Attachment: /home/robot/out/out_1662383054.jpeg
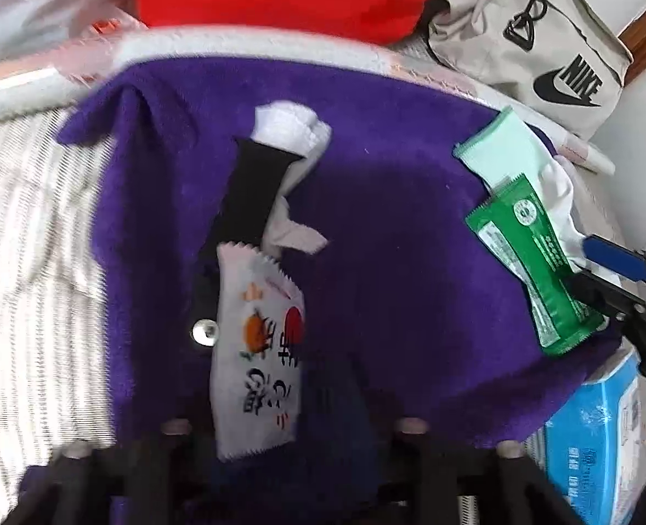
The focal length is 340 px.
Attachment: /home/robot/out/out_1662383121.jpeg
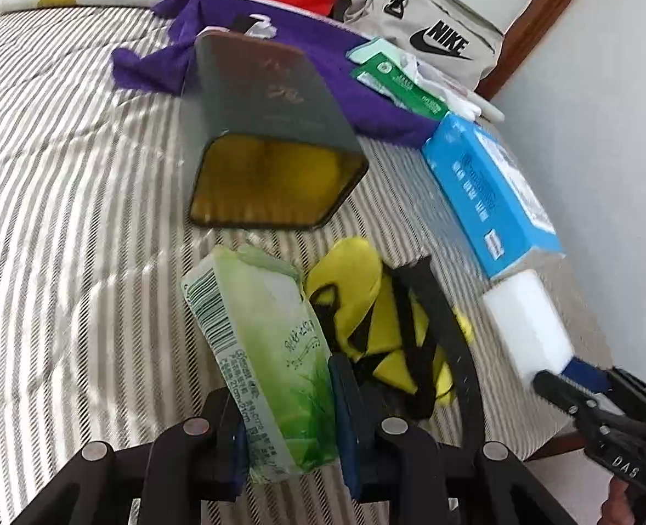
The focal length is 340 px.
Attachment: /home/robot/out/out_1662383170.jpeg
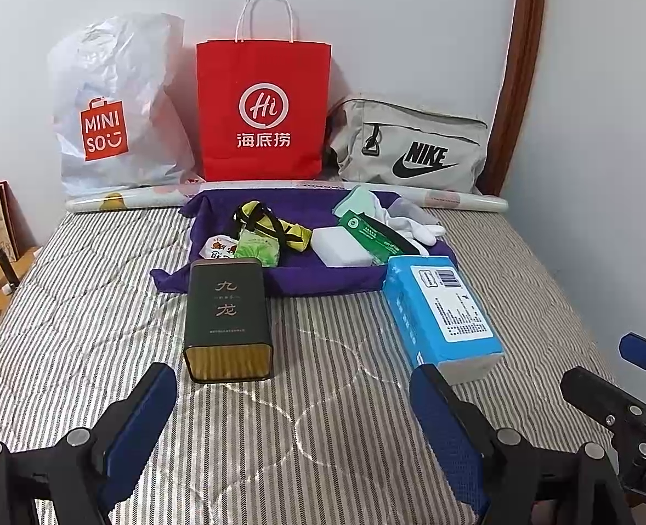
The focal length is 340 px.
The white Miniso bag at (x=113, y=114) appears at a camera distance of 43 cm.
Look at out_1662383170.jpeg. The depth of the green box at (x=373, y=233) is 49 cm.
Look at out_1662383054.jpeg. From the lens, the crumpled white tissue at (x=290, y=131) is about 15 cm away.
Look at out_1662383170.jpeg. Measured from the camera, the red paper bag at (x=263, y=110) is 54 cm away.
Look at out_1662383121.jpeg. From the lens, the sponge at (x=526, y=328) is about 20 cm away.
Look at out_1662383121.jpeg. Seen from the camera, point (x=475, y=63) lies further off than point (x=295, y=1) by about 12 cm.
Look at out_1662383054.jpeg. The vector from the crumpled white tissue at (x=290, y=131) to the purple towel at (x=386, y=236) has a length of 7 cm.
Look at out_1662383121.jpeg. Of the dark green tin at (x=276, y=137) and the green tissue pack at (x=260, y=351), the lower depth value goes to the green tissue pack.
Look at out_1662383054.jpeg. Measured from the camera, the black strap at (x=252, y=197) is 13 cm away.
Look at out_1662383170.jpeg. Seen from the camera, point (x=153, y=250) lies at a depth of 45 cm.
